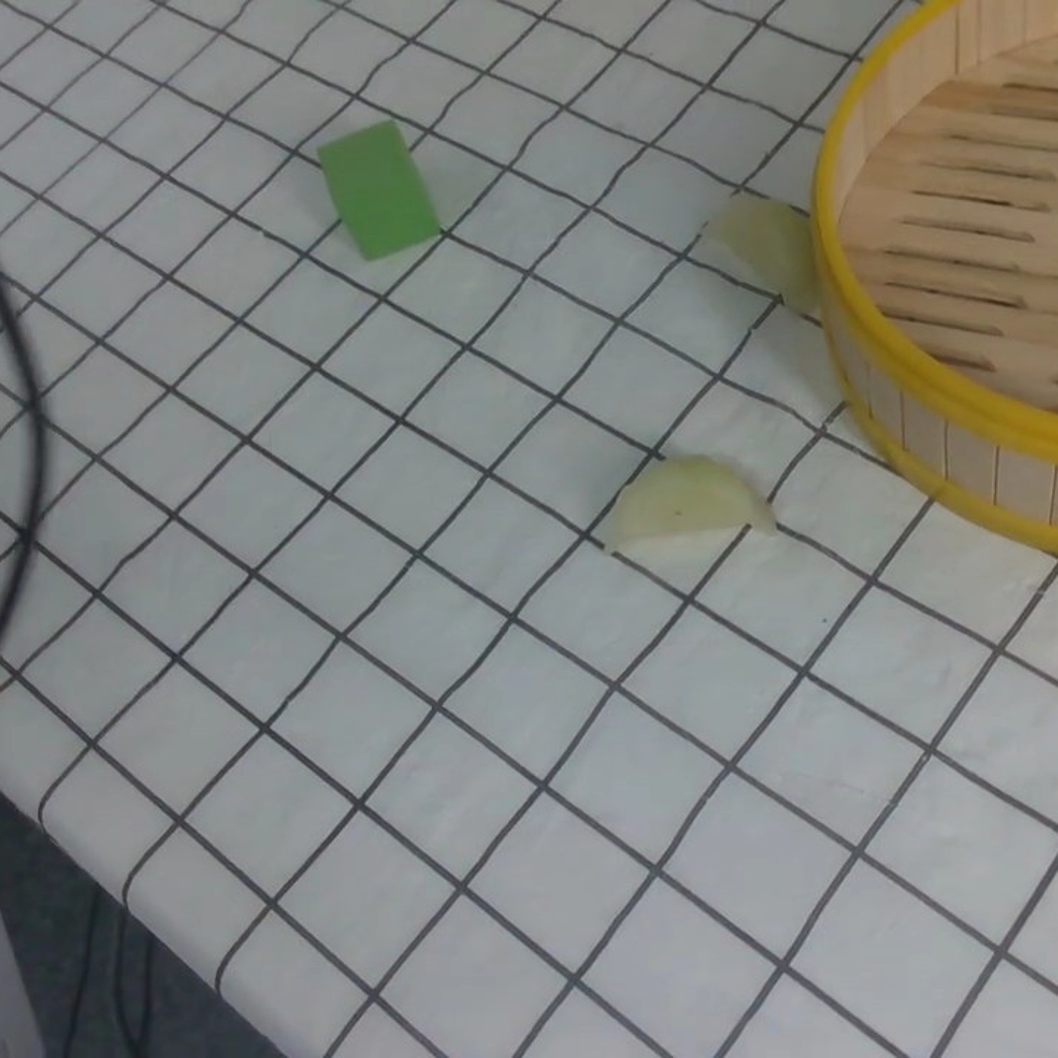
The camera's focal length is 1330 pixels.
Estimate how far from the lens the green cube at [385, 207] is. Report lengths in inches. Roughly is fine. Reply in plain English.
The distance from the camera to the green cube at [385, 207] is 22 in.
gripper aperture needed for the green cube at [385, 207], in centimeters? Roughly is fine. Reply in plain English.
The real-world width of the green cube at [385, 207] is close to 4 cm.
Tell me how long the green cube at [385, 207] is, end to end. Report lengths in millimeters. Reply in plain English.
Judging from the image, the green cube at [385, 207] is about 51 mm long.
